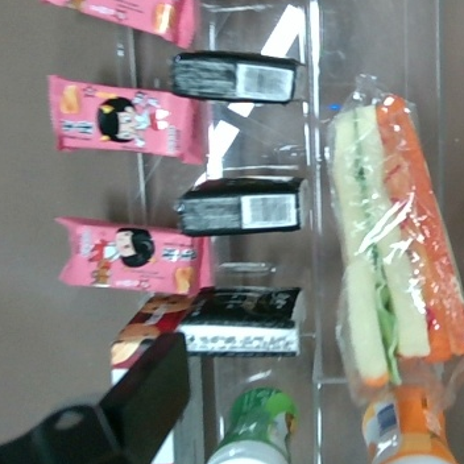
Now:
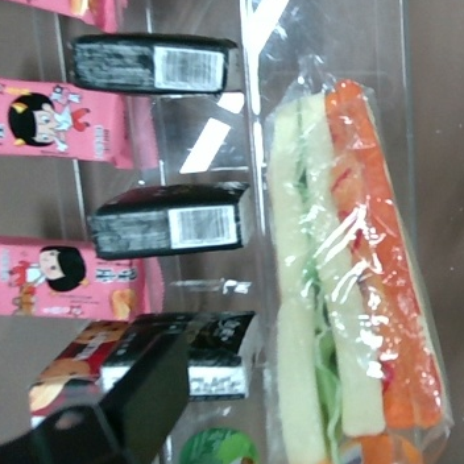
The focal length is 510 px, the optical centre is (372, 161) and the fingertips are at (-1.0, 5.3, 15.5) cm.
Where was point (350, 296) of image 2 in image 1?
[401, 261]
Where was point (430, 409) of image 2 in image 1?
[462, 341]
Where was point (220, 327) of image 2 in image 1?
[274, 298]
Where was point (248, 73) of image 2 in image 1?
[312, 87]
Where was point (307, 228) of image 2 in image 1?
[367, 209]
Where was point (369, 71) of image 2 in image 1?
[407, 87]
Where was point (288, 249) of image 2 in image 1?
[352, 225]
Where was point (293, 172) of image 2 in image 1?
[353, 166]
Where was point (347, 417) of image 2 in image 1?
[402, 344]
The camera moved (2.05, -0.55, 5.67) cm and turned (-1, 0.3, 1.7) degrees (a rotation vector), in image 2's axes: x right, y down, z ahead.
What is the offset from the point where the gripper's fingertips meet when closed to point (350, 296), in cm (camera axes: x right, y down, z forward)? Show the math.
Match in image 1: (401, 261)
Lens distortion: small
Corrected for the turn = (401, 261) rotated by (1, -0.3, -1.7) degrees = (401, 251)
Parallax in x = 401 - 350 = 51 px
Pixels from centre = 401 - 372 = 29 px
Depth = (focal length · move right - pixels from centre · move ahead) / parallax = (510 · 2.05 - 29 · 5.67) / 51 = (1045.5 - 164.43) / 51 = 881.07 / 51 = 17.3 cm
Right of the camera = (x - centre x) · depth / focal length = (350 - 372) · 17.3 / 510 = -0.7 cm
Down from the camera = (y - centre y) · depth / focal length = (296 - 161) · 17.3 / 510 = 4.6 cm
Offset = (right, down, depth) - fingertips = (-0.7, 4.6, 17.3) - (-1.0, 5.3, 15.5) = (0.3, -0.7, 1.8) cm
Between the fingers? no
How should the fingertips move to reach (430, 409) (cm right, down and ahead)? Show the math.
Match in image 1: (462, 341)
Lens distortion: small
Corrected for the turn = (462, 341) rotated by (1, -0.3, -1.7) degrees = (464, 328)
Parallax in y = 328 - 409 = -81 px
Pixels from centre = 328 - 161 = 167 px
Depth = (focal length · move down - pixels from centre · move ahead) / parallax = (510 · (-0.55) - 167 · 5.67) / (-81) = (-280.5 - 946.89) / (-81) = -1227.39 / (-81) = 15.2 cm
Right of the camera = (x - centre x) · depth / focal length = (430 - 372) · 15.2 / 510 = 1.7 cm
Down from the camera = (y - centre y) · depth / focal length = (409 - 161) · 15.2 / 510 = 7.4 cm
Offset = (right, down, depth) - fingertips = (1.7, 7.4, 15.2) - (-1.0, 5.3, 15.5) = (2.7, 2.1, -0.3) cm
Between the fingers? no
